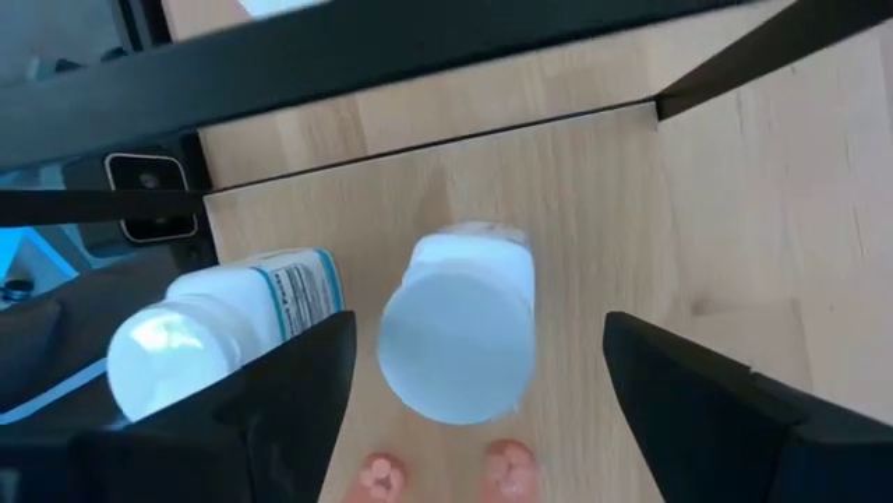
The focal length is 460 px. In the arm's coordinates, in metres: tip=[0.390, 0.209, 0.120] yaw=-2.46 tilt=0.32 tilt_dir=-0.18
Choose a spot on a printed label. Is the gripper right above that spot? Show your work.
Printed label: pixel (299, 273)
Going straight down, the gripper lands at: (487, 326)
Error right in the image ≈ -0.076 m
Error up in the image ≈ 0.002 m
Image right, in the arm's axes = (cos(yaw), sin(yaw)) = (cos(-2.46), sin(-2.46)) = (-0.777, -0.630)
Image up, in the arm's axes = (-sin(yaw), cos(yaw)) = (0.630, -0.777)
Move = error right × image right + error up × image up = -0.076 × (-0.777, -0.630) + 0.002 × (0.630, -0.777) = (0.060, 0.046) m
Target = tip + move = (0.390, 0.209) + (0.060, 0.046) = (0.450, 0.255) m
Distance to move = √(0.060² + 0.046²) = 0.076 m
Lined up (within 0.02 m)? 0.076 ≥ 0.02, so no
